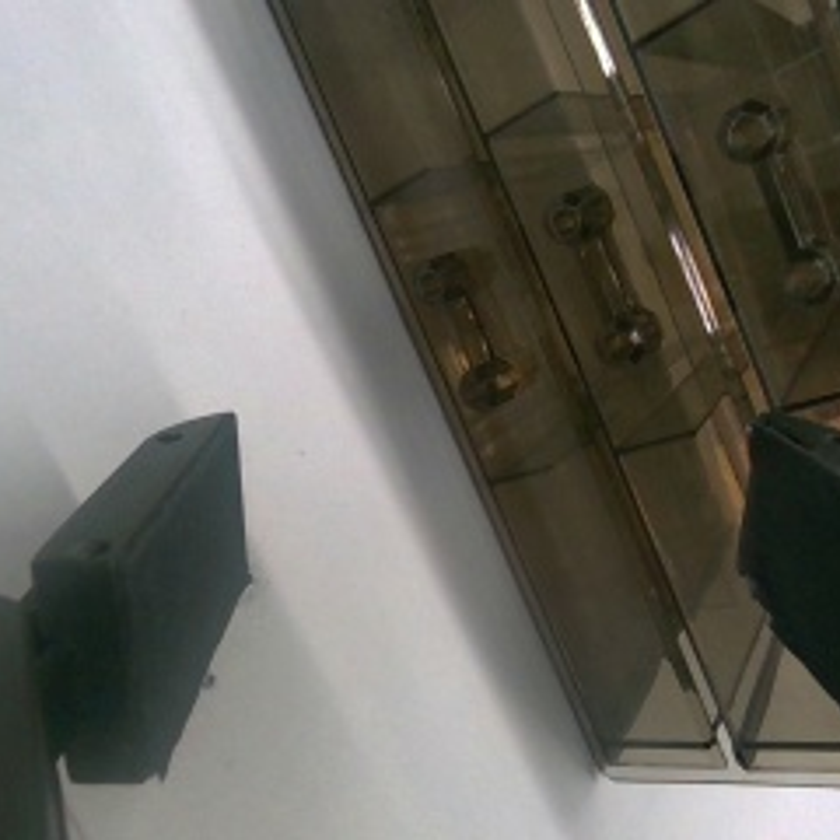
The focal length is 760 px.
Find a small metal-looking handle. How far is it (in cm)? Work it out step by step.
Pixel: (579, 215)
Opposite edges: (571, 194), (640, 359)
Apparent size = sqrt((640 - 571)^2 + (359 - 194)^2) = 179 px
True size: about 3.4 cm
Depth = focal length * true size / apparent size = 760 * 3.4 / 179 = 14.4 cm
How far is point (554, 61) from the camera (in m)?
0.143
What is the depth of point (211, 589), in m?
0.086
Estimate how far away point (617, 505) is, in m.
0.165
